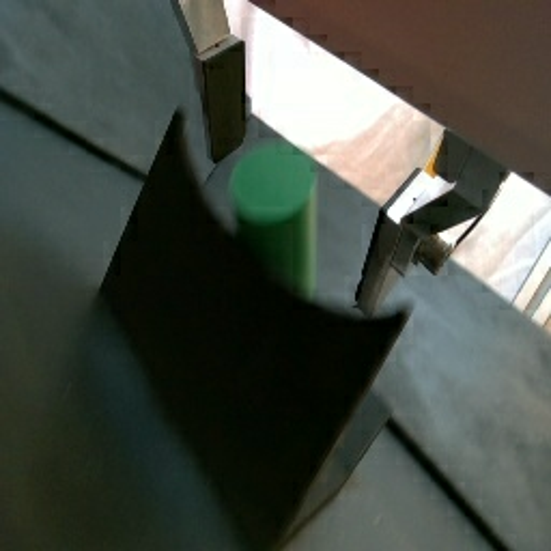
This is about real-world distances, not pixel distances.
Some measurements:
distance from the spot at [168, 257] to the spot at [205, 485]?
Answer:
About 6.9cm, straight-line.
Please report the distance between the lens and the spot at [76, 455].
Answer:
Close to 9.2cm.
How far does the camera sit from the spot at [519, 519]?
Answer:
25.8cm.
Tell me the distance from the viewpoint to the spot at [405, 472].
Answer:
Looks like 24.7cm.
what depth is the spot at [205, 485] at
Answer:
The camera is 11.4cm from the spot at [205, 485].
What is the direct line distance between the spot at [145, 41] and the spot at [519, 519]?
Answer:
About 51.6cm apart.
